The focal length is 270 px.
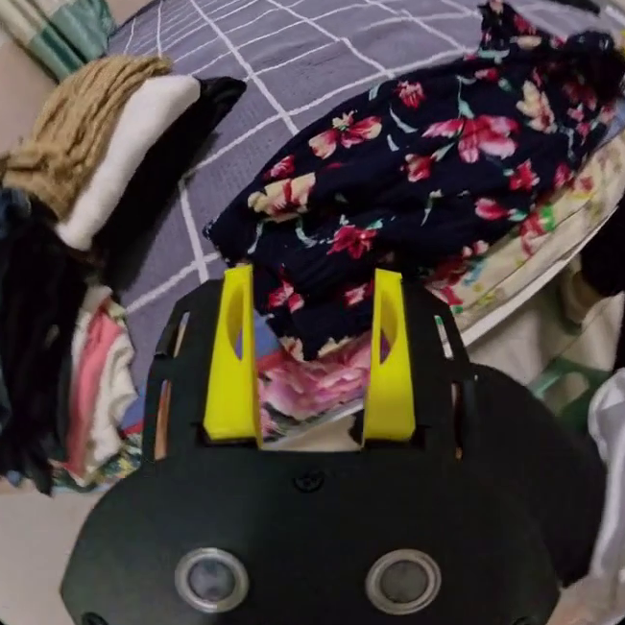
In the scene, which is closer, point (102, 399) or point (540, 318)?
point (102, 399)

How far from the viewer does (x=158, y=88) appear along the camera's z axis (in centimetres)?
22.5

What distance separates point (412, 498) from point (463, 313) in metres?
0.238

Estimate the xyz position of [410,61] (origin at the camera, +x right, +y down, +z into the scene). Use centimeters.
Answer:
(15.5, -37.9, 28.3)

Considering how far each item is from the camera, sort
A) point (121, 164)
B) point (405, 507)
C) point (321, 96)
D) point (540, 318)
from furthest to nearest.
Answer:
1. point (540, 318)
2. point (321, 96)
3. point (121, 164)
4. point (405, 507)

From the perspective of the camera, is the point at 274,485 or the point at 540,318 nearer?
the point at 274,485

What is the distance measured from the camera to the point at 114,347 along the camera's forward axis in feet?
0.908

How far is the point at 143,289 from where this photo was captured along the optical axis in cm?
31.0

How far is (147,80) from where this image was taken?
22.4 centimetres

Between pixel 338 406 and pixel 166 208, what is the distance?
1.090ft

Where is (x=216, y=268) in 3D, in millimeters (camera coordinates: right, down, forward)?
(-106, -47, 285)

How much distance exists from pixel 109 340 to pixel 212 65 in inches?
21.18

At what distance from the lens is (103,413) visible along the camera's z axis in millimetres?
272

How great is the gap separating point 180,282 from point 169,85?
0.816ft

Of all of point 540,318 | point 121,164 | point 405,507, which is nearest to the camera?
point 405,507

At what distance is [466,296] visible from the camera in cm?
24.0

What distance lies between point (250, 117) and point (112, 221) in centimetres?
23.9

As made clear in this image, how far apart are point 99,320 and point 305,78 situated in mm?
455

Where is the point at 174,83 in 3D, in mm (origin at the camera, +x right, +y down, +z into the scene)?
(-175, -274, 227)

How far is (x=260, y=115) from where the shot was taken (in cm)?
31.4

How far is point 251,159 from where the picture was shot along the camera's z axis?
30.2 centimetres

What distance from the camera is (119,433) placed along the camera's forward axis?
289 mm

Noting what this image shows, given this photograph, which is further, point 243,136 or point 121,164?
point 243,136
